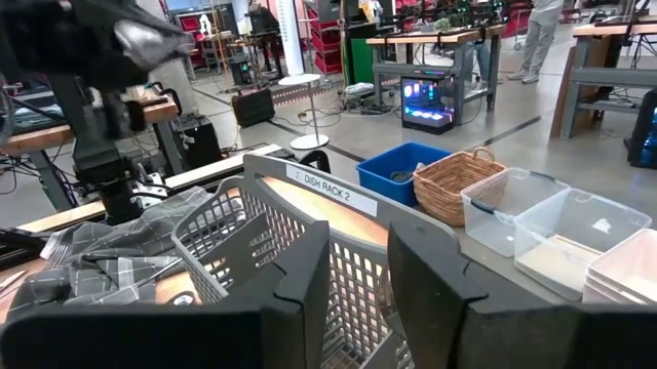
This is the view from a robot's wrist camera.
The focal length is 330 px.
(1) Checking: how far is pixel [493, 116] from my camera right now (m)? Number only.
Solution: 3.33
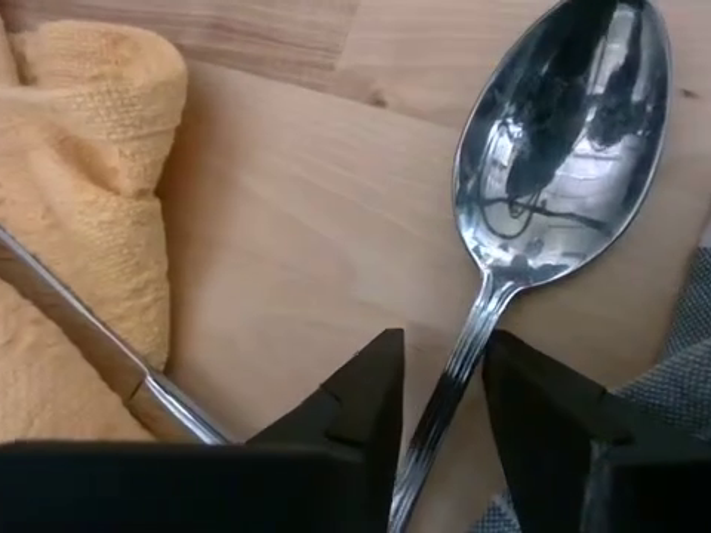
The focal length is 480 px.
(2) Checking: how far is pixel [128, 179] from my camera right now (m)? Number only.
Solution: 0.12
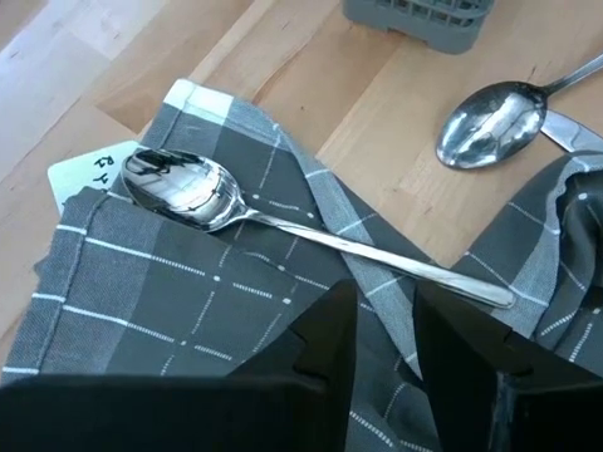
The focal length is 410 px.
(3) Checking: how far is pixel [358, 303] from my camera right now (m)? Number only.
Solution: 0.19
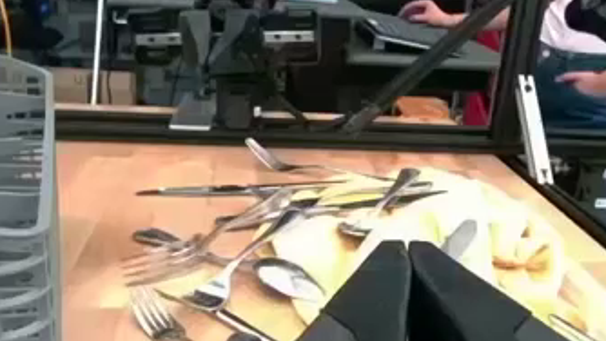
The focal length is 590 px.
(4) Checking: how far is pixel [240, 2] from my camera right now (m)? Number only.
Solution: 0.56
